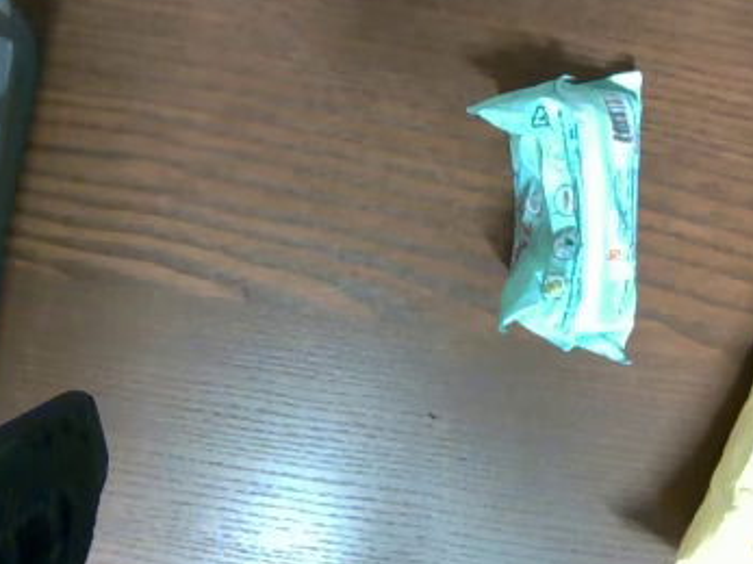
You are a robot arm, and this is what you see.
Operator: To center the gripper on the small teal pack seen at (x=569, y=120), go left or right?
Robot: right
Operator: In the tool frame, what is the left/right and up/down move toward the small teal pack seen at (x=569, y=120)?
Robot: right 5.3 cm; down 2.8 cm
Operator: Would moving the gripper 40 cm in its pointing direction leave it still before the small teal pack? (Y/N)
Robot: N
